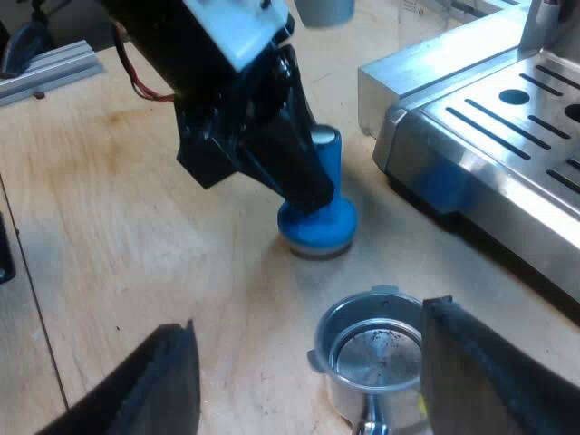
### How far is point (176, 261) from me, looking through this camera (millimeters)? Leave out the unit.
356

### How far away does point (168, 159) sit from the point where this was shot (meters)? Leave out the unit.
0.438

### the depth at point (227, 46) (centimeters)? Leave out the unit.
25.5

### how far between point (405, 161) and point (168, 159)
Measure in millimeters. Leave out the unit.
191

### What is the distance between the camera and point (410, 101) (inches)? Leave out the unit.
14.4

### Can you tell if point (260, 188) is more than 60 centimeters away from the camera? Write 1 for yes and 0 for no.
0

